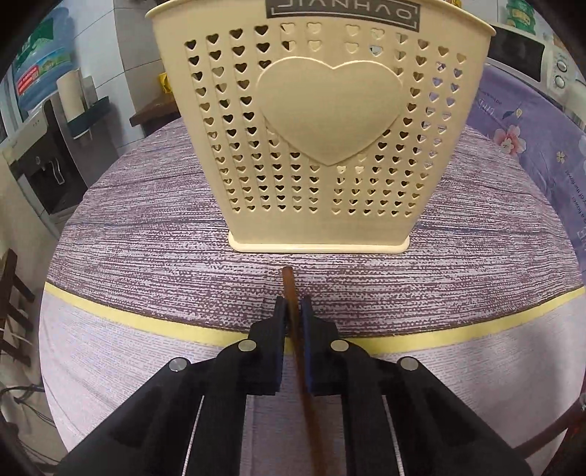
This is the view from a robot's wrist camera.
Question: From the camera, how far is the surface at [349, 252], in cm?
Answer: Approx. 14.9 cm

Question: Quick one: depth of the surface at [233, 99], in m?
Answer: Approx. 0.072 m

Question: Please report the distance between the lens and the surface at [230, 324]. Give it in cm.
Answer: Approx. 12.4 cm

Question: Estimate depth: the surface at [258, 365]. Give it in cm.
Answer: Approx. 7.3 cm

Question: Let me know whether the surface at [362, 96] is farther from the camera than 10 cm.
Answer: No

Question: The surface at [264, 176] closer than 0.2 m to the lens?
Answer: Yes

